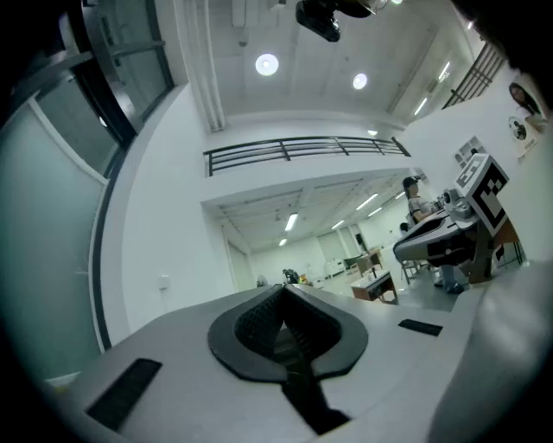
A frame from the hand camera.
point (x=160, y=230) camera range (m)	0.83
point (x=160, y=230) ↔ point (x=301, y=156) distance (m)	2.70
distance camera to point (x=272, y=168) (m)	2.16
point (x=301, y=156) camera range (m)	2.60
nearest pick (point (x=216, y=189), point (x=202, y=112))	point (x=216, y=189)
